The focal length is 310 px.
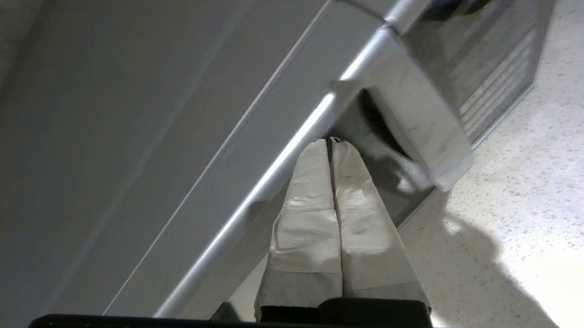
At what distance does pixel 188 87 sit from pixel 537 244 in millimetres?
329

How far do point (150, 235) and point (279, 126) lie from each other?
0.293 ft

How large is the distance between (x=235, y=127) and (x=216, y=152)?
0.048 ft

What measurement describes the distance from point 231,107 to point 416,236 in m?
0.285

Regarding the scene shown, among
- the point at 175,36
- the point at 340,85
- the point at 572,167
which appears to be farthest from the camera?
the point at 572,167

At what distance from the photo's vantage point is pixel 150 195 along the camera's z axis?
162 mm

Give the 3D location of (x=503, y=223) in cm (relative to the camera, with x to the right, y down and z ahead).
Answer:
(21.0, 5.9, 29.9)

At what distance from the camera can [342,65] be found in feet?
0.365

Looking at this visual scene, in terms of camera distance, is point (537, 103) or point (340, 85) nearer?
point (340, 85)

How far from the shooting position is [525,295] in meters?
0.279

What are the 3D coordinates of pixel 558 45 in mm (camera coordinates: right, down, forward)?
(265, -118, 301)

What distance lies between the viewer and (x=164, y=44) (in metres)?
0.180

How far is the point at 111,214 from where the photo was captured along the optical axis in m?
0.180

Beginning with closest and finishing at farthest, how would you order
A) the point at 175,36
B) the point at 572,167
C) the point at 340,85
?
the point at 340,85 < the point at 175,36 < the point at 572,167

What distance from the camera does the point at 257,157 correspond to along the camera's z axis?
0.125m

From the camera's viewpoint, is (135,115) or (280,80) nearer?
(280,80)

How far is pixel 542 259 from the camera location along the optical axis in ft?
0.911

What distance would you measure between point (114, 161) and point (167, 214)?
0.222 feet

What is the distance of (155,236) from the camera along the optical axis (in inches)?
6.02

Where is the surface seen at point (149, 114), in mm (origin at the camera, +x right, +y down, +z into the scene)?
(-81, -28, 177)

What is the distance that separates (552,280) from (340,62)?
30.5 centimetres

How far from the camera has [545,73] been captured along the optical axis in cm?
30.3
